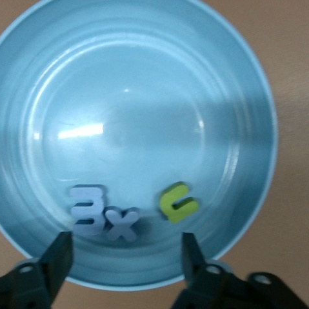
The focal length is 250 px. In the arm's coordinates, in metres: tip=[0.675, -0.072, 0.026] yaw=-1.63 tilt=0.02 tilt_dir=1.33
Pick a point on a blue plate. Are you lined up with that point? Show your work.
Blue plate: at (120, 77)
Spot straight below the gripper: (128, 239)
Offset right in the image: about -0.003 m
Offset up in the image: about 0.117 m
Image right, in the arm's axes = (cos(yaw), sin(yaw)) = (cos(-1.63), sin(-1.63)) = (-0.059, -0.998)
Image up, in the arm's axes = (-sin(yaw), cos(yaw)) = (0.998, -0.059)
Move = offset right * image right + offset up * image up = -0.003 * (-0.059, -0.998) + 0.117 * (0.998, -0.059) = (0.117, -0.004) m
Goal = tip + move = (0.675, -0.072) + (0.117, -0.004) = (0.792, -0.076) m
Distance to move = sqrt(0.117^2 + (-0.004)^2) = 0.117 m
Lined up (within 0.02 m)? 0.117 >= 0.02, so no
